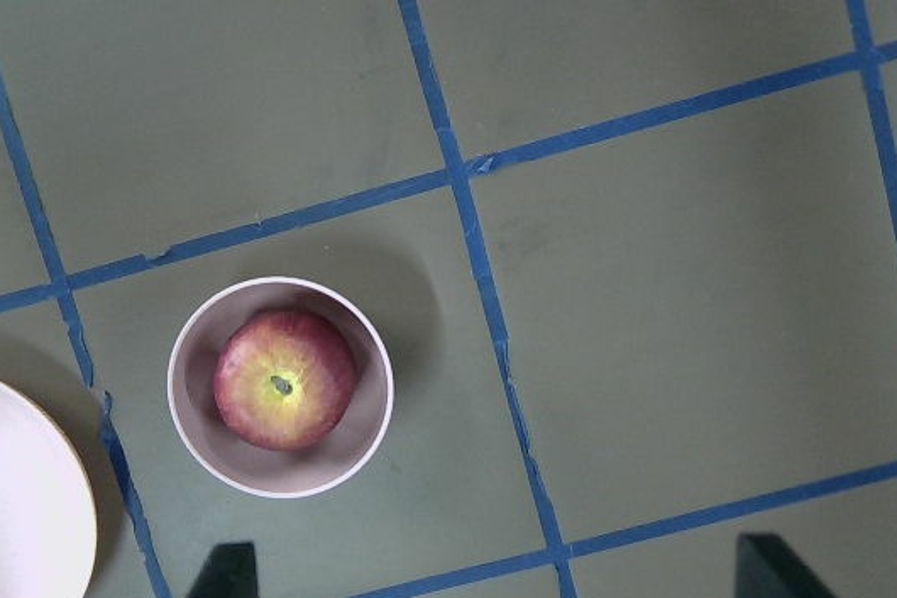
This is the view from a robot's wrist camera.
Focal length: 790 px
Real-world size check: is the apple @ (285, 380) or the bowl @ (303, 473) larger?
The bowl

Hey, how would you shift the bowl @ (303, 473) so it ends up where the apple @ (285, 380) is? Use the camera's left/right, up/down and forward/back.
Left 0.4 cm, then up 5.7 cm, then back 3.3 cm

